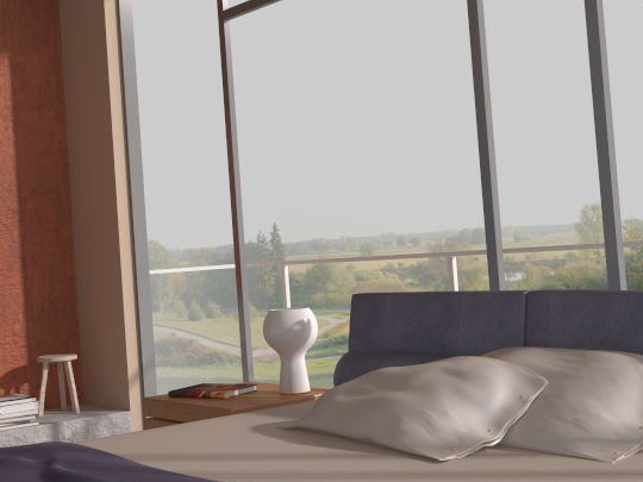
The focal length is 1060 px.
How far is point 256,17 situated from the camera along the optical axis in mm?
23125

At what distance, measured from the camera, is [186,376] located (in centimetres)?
2301

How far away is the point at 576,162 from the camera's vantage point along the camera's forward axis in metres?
23.2

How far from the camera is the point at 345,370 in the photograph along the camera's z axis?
3.88 metres

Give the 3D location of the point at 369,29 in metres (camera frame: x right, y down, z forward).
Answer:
(1.04, -4.63, 23.18)

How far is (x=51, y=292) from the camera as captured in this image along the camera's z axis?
6.46 m

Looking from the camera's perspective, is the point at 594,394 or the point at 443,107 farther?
the point at 443,107

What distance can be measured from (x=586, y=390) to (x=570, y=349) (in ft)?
0.92

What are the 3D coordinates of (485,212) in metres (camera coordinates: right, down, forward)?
(0.63, -0.11, 4.18)

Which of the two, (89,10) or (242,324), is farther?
(89,10)

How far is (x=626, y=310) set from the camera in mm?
3247

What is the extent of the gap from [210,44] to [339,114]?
3.26 metres

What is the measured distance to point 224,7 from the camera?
549 cm

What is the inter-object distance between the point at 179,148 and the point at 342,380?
19602 mm

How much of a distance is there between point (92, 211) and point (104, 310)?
611 mm

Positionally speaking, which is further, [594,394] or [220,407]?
[220,407]

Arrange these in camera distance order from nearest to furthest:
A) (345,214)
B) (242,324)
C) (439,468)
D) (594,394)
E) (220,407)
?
(439,468)
(594,394)
(220,407)
(242,324)
(345,214)

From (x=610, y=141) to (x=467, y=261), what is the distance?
767 inches

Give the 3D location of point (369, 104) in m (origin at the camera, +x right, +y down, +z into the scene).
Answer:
(1.04, -2.98, 23.16)

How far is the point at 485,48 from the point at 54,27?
3.39m

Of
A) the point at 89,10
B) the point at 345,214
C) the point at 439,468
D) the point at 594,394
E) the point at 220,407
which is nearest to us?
the point at 439,468

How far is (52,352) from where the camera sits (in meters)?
6.45

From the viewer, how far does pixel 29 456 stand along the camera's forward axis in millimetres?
3007
